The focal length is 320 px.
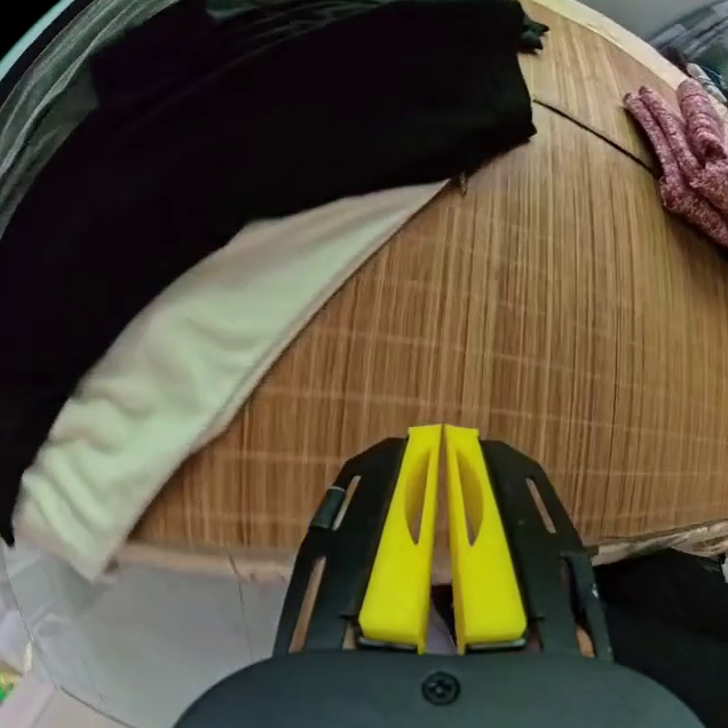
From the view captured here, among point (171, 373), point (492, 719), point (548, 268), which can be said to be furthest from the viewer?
point (548, 268)

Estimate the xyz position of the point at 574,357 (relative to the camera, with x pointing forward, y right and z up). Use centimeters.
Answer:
(37.6, 27.7, 2.0)

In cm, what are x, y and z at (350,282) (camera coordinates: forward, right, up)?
(37.4, -1.7, 9.4)

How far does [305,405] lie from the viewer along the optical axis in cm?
34.9

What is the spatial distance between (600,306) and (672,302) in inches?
8.13

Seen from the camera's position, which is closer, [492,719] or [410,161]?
[492,719]

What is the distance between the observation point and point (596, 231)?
41.1 cm

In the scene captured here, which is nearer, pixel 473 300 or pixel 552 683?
pixel 552 683

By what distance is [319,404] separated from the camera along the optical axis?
35.0cm

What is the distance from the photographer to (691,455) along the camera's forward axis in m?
0.37

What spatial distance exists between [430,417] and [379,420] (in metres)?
0.06

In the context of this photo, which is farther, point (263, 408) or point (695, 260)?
point (695, 260)

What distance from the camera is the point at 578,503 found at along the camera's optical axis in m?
0.34

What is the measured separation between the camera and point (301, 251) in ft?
1.16

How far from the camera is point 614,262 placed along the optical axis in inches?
16.01

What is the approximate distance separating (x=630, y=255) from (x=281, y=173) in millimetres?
524

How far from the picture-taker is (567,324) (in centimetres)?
38.3

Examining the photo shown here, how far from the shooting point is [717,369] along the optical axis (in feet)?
1.32

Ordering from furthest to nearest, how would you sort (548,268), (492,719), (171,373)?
(548,268), (171,373), (492,719)

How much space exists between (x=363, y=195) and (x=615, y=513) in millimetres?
555

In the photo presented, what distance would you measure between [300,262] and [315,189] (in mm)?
83

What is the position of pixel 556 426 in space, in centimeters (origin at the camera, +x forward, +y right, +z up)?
(36.0, 24.6, -7.3)

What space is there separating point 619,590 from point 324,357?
0.63 meters
